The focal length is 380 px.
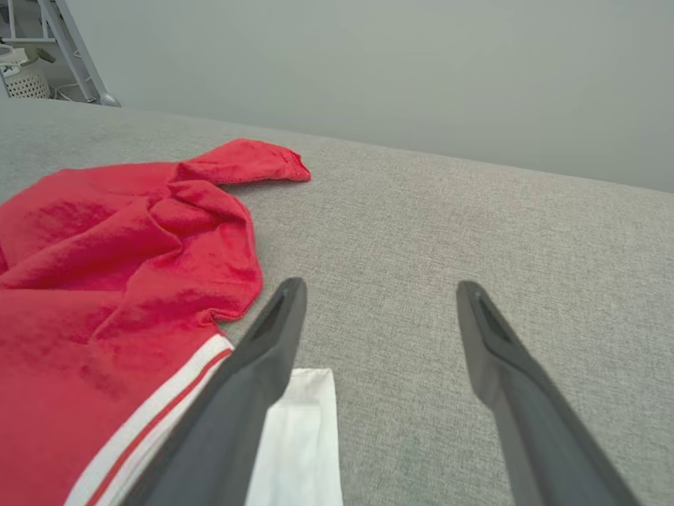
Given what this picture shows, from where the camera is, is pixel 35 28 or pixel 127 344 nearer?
pixel 127 344

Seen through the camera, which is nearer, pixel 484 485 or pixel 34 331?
pixel 484 485

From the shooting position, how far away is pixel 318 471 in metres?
0.16

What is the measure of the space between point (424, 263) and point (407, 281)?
0.065 ft

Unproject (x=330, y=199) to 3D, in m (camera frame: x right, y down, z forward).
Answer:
(-0.004, -0.041, 0.294)

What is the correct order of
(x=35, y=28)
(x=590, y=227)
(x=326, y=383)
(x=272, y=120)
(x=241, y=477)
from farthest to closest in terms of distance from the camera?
(x=35, y=28), (x=272, y=120), (x=590, y=227), (x=326, y=383), (x=241, y=477)

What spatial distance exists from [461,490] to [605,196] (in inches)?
10.86

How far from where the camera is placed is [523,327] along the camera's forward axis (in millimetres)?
201

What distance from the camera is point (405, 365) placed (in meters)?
0.19

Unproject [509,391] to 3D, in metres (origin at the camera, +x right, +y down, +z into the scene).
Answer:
(0.034, 0.028, 0.072)

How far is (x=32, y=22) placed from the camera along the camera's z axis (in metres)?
2.15

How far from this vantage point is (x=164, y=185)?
0.27m

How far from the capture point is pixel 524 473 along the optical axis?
6.3 centimetres

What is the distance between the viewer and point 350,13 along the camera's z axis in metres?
0.48

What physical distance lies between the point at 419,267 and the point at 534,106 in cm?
35.1

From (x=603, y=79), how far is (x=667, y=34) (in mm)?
68

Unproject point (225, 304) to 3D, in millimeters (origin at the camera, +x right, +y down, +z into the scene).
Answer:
(-60, 28, 211)

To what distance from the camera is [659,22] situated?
1.145 ft

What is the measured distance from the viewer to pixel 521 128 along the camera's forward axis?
1.574 feet

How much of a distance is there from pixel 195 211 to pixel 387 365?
155 millimetres

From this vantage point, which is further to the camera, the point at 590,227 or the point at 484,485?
the point at 590,227

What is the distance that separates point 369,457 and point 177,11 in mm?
675

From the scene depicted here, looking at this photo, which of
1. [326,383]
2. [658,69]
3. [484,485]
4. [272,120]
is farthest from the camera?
[272,120]
